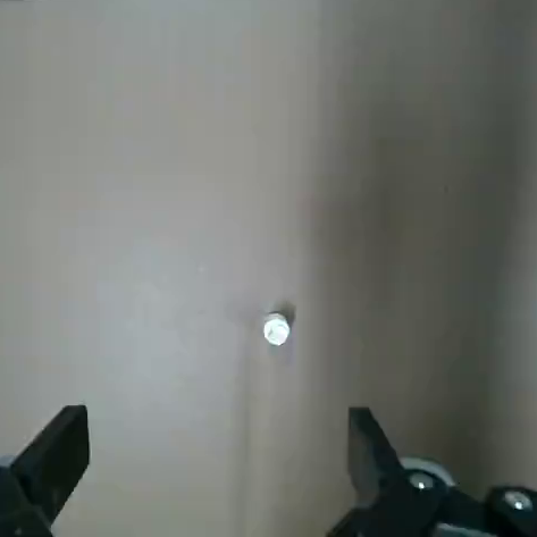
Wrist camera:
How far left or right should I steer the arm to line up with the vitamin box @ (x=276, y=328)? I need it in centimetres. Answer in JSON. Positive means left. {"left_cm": -4.3}
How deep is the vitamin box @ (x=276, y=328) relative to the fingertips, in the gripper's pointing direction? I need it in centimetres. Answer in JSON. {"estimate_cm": 40.4}
